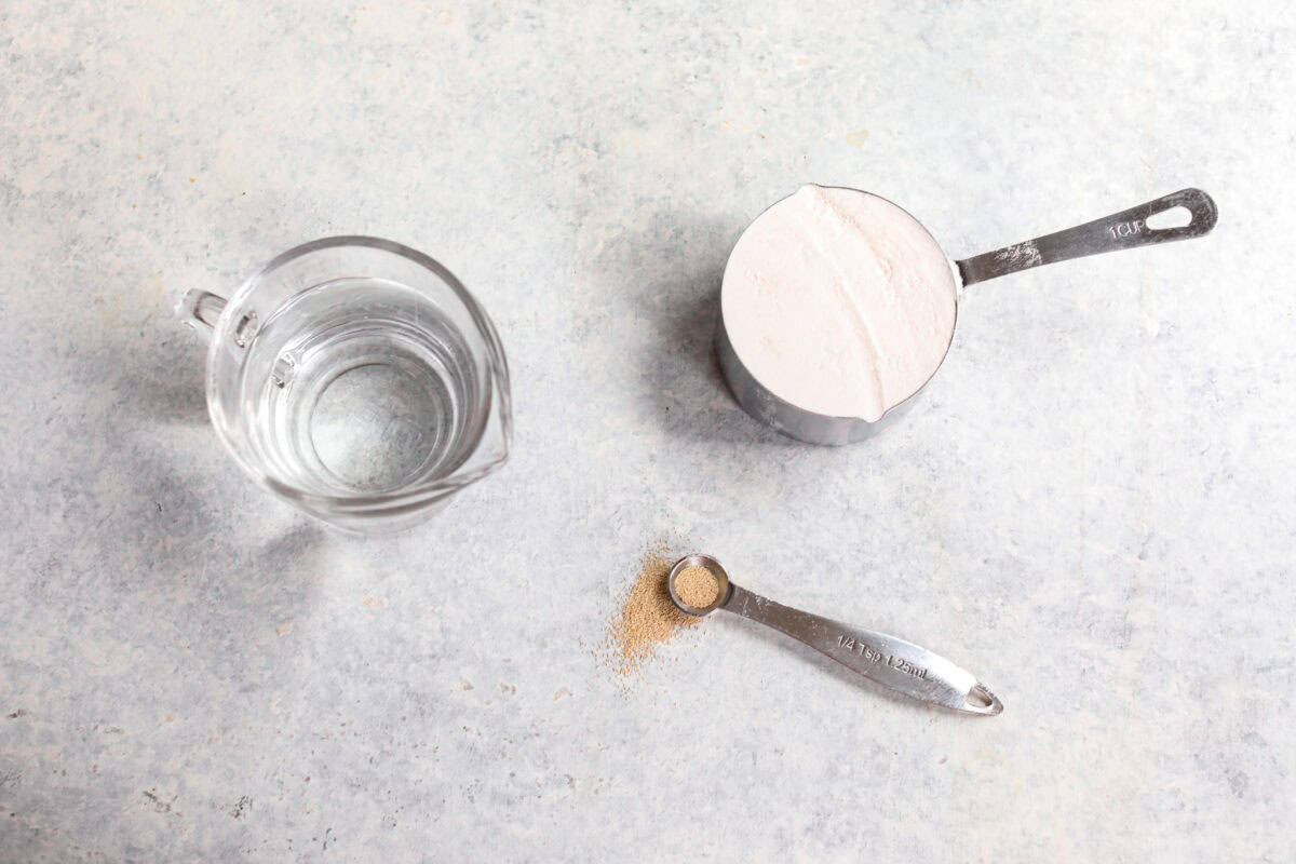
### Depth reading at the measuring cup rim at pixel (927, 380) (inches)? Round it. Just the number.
18

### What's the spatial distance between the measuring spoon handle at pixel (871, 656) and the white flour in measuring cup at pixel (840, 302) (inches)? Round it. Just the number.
5

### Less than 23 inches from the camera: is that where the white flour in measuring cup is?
yep

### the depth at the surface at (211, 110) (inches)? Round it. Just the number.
19

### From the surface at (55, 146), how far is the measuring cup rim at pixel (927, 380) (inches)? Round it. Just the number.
13

